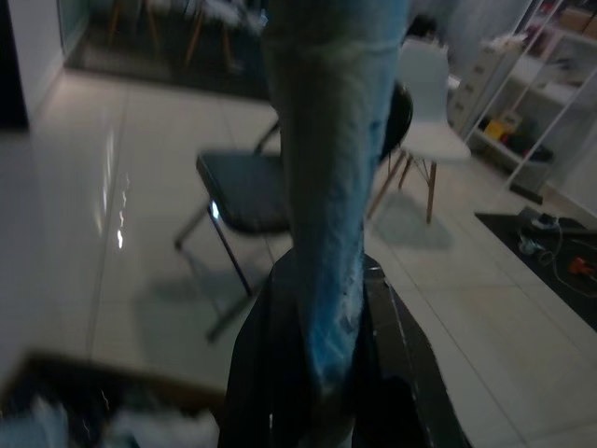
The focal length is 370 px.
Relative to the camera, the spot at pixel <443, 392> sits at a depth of 6.4 centimeters.
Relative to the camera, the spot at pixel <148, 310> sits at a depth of 96.4 centimeters.
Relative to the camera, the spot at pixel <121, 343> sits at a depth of 87.5 centimeters.
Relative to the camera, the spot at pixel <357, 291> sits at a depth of 6.4 centimeters.
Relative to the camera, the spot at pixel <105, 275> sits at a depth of 101.1 centimeters.
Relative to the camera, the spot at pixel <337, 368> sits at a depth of 6.5 centimeters.
